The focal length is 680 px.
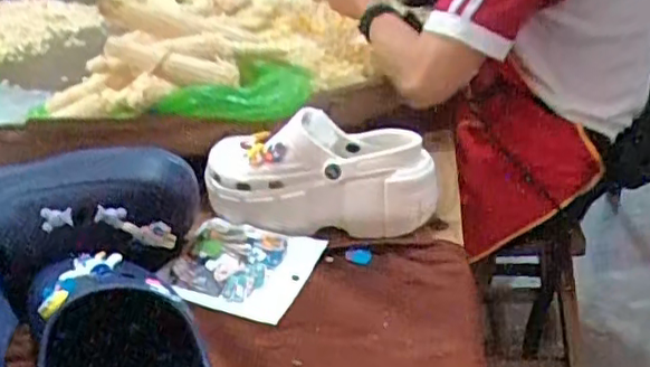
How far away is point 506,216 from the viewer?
98.5 centimetres

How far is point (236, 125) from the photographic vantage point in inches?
30.55

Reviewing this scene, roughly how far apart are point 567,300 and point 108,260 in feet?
2.719

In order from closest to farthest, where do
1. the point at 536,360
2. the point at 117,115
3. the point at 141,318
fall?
the point at 141,318
the point at 117,115
the point at 536,360

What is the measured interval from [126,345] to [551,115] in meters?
0.638

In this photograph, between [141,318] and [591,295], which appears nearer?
[141,318]

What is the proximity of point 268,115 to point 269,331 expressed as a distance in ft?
0.974

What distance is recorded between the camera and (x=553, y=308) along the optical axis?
113.6cm

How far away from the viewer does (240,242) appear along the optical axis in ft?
2.160

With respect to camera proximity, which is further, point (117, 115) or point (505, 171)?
point (505, 171)

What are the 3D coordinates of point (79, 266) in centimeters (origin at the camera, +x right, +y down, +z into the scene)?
(-20.7, 7.0, 57.1)

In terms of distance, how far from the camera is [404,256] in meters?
0.646

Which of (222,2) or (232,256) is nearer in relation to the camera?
(232,256)

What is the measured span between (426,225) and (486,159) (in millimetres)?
245

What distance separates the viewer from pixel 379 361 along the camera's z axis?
52.2 centimetres

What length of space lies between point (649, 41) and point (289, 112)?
1.998 ft

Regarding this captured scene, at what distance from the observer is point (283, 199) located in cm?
67.5

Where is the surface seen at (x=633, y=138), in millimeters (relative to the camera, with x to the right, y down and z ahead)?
(478, -70, 1045)

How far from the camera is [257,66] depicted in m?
0.812

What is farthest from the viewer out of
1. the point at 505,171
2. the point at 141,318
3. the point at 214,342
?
the point at 505,171

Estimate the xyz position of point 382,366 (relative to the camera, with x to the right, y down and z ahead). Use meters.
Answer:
(0.044, 0.140, 0.517)

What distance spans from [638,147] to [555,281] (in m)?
0.251

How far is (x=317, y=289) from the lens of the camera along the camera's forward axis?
0.613 meters
